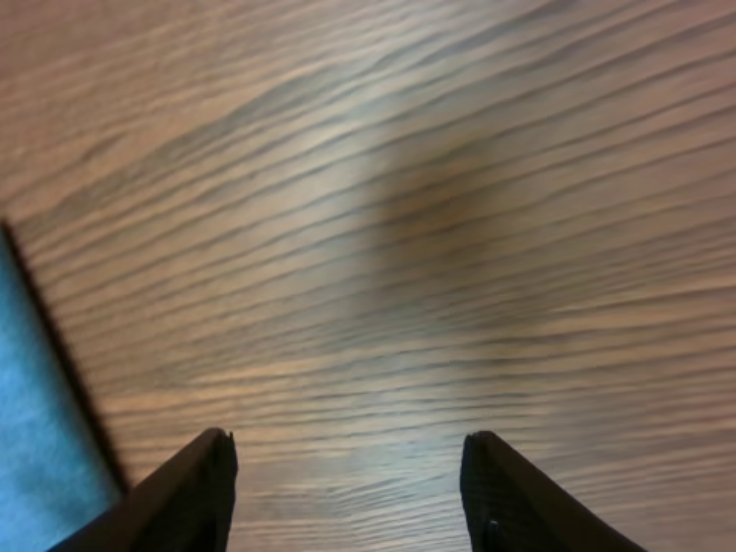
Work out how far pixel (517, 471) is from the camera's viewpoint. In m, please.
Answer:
Roughly 0.074 meters from the viewpoint.
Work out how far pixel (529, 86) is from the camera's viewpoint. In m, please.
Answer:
Roughly 0.191 meters from the viewpoint.
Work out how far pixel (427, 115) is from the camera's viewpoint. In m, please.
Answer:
Roughly 0.198 meters from the viewpoint.
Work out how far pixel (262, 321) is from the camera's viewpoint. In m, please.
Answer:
Roughly 0.230 meters from the viewpoint.
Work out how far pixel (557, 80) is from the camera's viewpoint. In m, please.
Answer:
Roughly 0.190 meters from the viewpoint.
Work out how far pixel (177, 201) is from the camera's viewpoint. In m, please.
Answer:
Roughly 0.218 meters from the viewpoint.
